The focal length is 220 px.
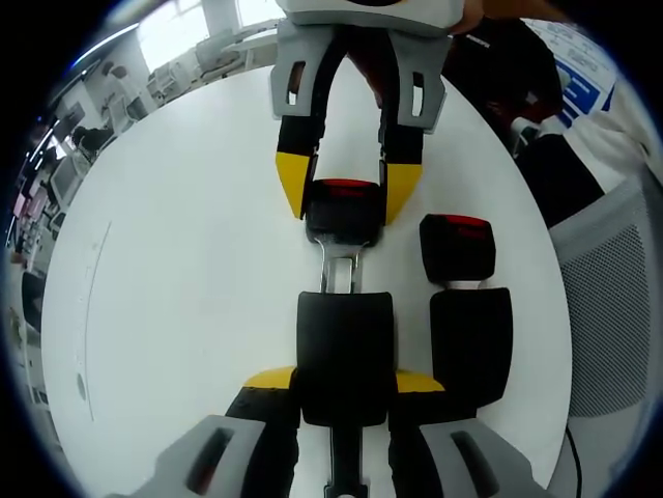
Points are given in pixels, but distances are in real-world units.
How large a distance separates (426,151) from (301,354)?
0.686ft

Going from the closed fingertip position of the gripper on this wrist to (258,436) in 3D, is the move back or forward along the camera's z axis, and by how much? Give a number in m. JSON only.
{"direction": "back", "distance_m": 0.066}

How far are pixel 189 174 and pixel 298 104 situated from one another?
0.16 meters

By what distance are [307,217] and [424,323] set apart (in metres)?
0.10

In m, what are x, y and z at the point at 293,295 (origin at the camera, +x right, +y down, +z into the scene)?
(-0.028, 0.019, 0.135)

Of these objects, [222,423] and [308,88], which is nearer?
[222,423]

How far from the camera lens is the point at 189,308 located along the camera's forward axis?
0.423 feet

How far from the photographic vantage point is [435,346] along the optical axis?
0.11 metres

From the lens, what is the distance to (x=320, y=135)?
11.2 cm

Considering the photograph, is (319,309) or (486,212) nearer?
(319,309)

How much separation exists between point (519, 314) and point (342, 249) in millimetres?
149

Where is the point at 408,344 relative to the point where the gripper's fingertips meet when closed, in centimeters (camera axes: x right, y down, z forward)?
(3.9, -1.0, 0.7)

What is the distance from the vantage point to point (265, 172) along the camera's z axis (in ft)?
0.57

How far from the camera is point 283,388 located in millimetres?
79

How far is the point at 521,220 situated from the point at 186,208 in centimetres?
32.3

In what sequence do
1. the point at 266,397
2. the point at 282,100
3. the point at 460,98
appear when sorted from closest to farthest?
the point at 266,397 → the point at 282,100 → the point at 460,98

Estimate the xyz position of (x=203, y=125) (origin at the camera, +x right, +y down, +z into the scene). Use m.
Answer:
(-0.191, -0.198, 0.222)

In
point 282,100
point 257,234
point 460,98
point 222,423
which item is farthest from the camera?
point 460,98

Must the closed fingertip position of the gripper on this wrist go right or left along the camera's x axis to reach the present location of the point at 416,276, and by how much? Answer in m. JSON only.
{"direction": "right", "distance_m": 0.048}

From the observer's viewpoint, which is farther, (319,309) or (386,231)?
(386,231)

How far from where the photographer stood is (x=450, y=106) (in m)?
0.24

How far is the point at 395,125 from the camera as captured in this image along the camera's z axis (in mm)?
102

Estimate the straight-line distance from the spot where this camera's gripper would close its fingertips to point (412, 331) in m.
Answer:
0.05

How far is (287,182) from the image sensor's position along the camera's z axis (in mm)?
125

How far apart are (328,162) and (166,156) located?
9.07 inches

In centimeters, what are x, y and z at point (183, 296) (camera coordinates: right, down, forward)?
(-11.4, 2.3, 13.2)

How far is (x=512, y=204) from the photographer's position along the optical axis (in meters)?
0.17
